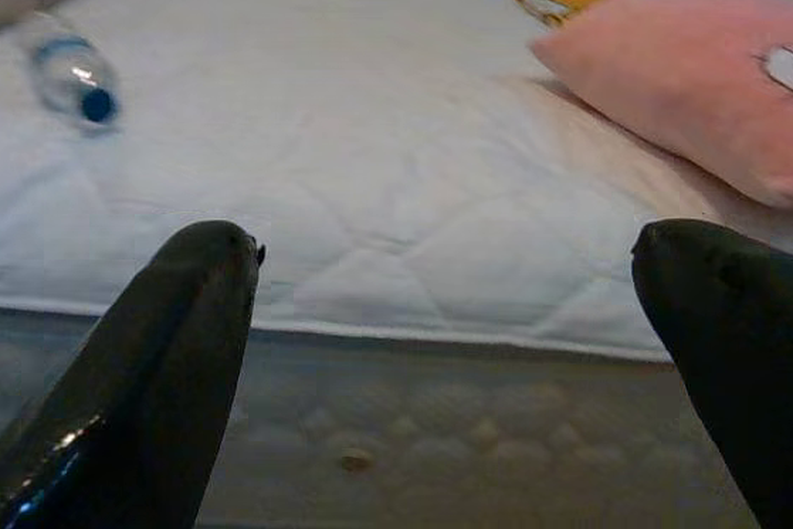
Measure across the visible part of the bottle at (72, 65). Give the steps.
Real size ≈ 6.6 cm
Opposite edges: (41, 97), (93, 45)
Size in pixels = √((93 - 41)² + (97 - 45)²) = 74 px
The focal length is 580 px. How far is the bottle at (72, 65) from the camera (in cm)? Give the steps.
Distance from the camera = focal length · real size / size in pixels = 580 · 6.6 / 74 = 51.7 cm
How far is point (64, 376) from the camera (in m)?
0.060
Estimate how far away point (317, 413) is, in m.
0.460
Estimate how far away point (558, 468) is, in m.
0.497
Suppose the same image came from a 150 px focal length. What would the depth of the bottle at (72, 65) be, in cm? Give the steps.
Distance from the camera = focal length · real size / size in pixels = 150 · 6.6 / 74 = 13.4 cm
